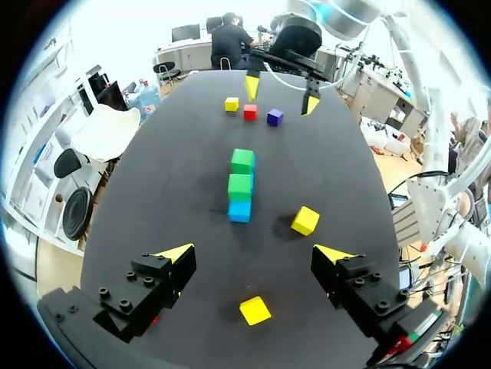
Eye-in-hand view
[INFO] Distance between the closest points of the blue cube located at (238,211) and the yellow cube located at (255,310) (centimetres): 11.3
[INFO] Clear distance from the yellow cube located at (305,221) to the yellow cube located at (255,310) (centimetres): 11.6
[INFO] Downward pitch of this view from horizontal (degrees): 58
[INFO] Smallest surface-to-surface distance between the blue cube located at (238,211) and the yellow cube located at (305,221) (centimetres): 6.4
